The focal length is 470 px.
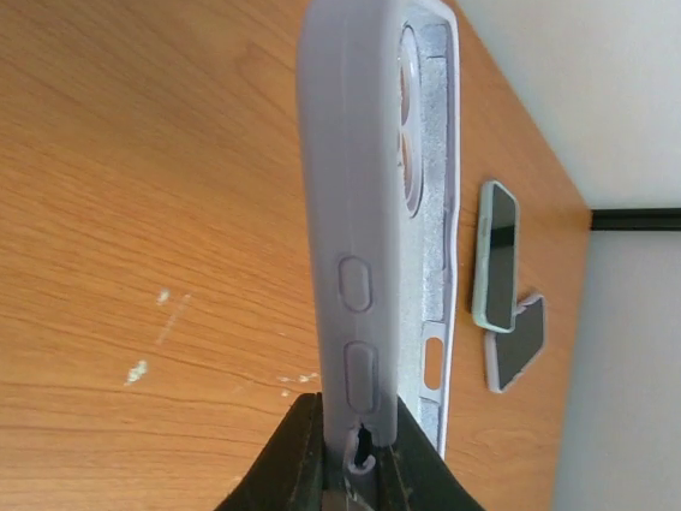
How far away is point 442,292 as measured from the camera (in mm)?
128

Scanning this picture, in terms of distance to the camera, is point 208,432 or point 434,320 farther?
point 208,432

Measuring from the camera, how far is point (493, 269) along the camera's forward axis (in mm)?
473

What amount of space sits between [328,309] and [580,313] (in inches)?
33.51

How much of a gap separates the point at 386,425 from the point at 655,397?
803 mm

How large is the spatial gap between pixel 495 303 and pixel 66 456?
387 millimetres

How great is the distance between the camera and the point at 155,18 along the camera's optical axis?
229 millimetres

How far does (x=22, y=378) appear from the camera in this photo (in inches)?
7.62

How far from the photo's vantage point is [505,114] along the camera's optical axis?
0.524 metres

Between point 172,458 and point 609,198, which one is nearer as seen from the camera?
point 172,458

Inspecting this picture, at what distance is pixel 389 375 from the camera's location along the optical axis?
0.208 feet

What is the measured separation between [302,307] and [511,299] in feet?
0.932

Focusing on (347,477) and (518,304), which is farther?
(518,304)

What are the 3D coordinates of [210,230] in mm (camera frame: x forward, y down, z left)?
(257, -14, 71)

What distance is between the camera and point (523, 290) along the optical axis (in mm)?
579

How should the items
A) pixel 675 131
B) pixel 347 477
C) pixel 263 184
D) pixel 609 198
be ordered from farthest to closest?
pixel 609 198
pixel 675 131
pixel 263 184
pixel 347 477

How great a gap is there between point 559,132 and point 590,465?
50.4 centimetres

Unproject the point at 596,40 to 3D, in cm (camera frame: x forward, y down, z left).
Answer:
(45.1, -21.0, -24.9)

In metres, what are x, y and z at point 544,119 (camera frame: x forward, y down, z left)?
(0.594, -0.173, -0.260)

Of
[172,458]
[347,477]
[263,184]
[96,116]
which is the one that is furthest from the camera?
[263,184]

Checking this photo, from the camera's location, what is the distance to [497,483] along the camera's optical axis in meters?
0.543

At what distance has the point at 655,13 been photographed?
40.8 centimetres

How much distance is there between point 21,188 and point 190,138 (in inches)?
3.27
